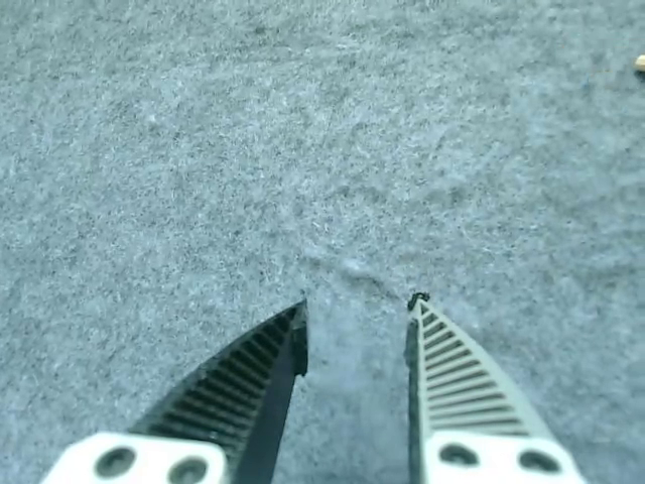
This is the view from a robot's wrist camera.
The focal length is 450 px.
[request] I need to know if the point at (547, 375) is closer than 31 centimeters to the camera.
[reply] Yes.
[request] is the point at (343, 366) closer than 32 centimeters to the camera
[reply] Yes.
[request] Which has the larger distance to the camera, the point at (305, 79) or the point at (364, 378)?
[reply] The point at (305, 79), it's more distant.
